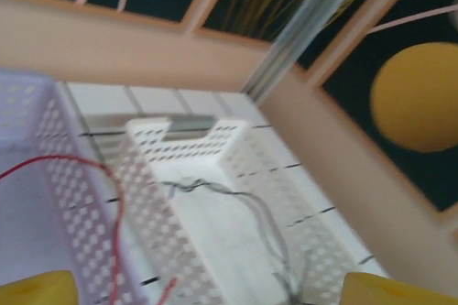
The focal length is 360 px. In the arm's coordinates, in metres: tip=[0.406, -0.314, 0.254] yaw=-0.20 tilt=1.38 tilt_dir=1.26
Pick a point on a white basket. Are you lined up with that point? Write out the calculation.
White basket: at (179, 256)
Spot straight below the gripper: below the picture
Offset right in the picture ≈ 0.078 m
Offset up in the picture ≈ 0.149 m
Picture right, in the arm's axes = (cos(yaw), sin(yaw)) = (cos(-0.20), sin(-0.20)) = (0.980, -0.199)
Picture up, in the arm's axes = (-sin(yaw), cos(yaw)) = (0.199, 0.980)
Move = offset right × picture right + offset up × picture up = 0.078 × (0.980, -0.199) + 0.149 × (0.199, 0.980) = (0.106, 0.130) m
Goal = tip + move = (0.406, -0.314) + (0.106, 0.130) = (0.512, -0.184) m
Length of the move = √(0.106² + 0.130²) = 0.168 m
Lined up (within 0.02 m)? 0.168 ≥ 0.02, so no
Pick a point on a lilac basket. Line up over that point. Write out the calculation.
Lilac basket: at (78, 201)
Spot straight below the gripper: below the picture
Offset right in the picture ≈ -0.023 m
Offset up in the picture ≈ 0.173 m
Picture right, in the arm's axes = (cos(yaw), sin(yaw)) = (cos(-0.20), sin(-0.20)) = (0.980, -0.199)
Picture up, in the arm's axes = (-sin(yaw), cos(yaw)) = (0.199, 0.980)
Move = offset right × picture right + offset up × picture up = -0.023 × (0.980, -0.199) + 0.173 × (0.199, 0.980) = (0.012, 0.174) m
Goal = tip + move = (0.406, -0.314) + (0.012, 0.174) = (0.418, -0.140) m
Length of the move = √(0.012² + 0.174²) = 0.174 m
Lined up before the move (within 0.02 m)? 0.174 ≥ 0.02, so no
